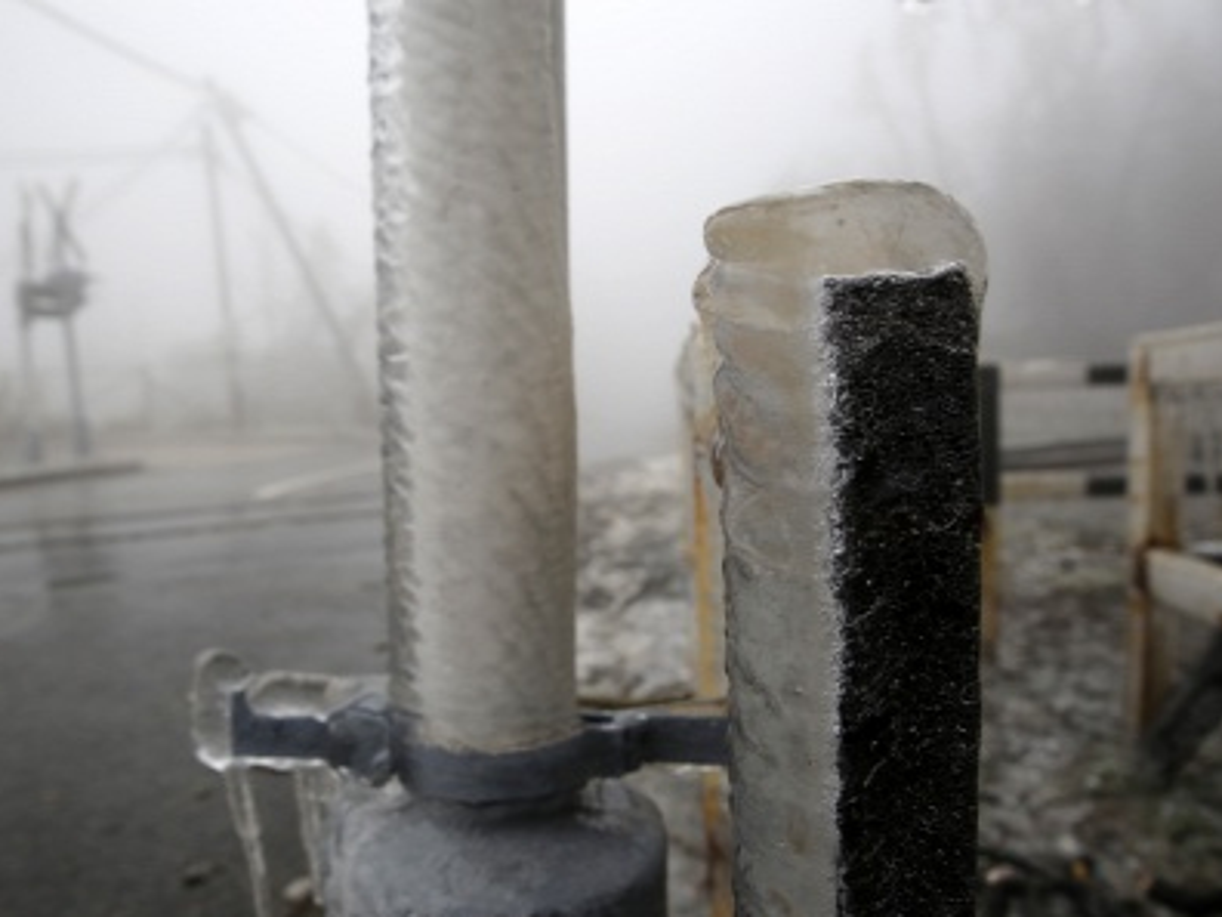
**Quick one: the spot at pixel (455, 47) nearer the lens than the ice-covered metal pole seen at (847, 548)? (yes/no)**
no

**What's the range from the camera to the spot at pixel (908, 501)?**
roughly 46.5 centimetres

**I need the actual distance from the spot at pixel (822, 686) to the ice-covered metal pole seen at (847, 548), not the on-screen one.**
roughly 6.6 centimetres

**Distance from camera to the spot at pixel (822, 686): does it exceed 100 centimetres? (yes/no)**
no

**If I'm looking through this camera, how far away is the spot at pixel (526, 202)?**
roughly 69.0 centimetres

